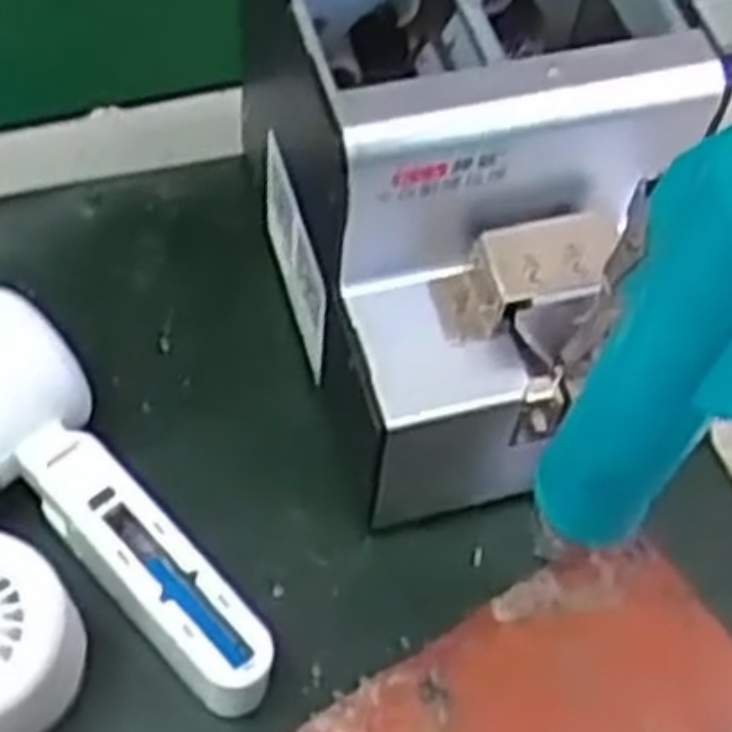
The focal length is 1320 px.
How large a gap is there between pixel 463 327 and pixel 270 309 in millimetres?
121

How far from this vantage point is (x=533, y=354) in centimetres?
41.5

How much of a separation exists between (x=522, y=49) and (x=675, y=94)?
0.340ft

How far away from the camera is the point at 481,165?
15.68 inches

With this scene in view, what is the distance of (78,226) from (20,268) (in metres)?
0.029

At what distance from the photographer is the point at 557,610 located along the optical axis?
0.420m

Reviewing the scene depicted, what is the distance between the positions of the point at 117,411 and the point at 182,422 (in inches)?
0.95

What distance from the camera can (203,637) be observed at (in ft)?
1.328

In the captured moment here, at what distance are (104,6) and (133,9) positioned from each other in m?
0.023

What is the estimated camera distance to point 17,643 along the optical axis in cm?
38.9

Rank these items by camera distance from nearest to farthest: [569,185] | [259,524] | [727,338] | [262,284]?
[727,338]
[569,185]
[259,524]
[262,284]

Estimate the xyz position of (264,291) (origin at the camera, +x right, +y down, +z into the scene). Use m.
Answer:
(-0.041, -0.030, 0.526)

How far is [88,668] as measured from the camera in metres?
0.430

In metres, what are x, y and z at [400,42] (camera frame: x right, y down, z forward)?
(0.013, -0.116, 0.468)

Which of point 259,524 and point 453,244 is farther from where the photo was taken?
point 259,524

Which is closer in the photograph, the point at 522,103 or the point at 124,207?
the point at 522,103

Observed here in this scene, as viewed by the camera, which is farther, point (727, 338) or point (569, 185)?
point (569, 185)

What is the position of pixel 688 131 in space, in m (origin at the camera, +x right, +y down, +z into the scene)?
(0.103, -0.075, 0.420)

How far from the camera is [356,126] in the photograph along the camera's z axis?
14.95 inches

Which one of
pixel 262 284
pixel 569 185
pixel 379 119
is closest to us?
pixel 379 119

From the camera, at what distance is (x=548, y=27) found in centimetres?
48.9

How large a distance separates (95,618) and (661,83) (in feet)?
0.822

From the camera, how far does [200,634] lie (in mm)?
405
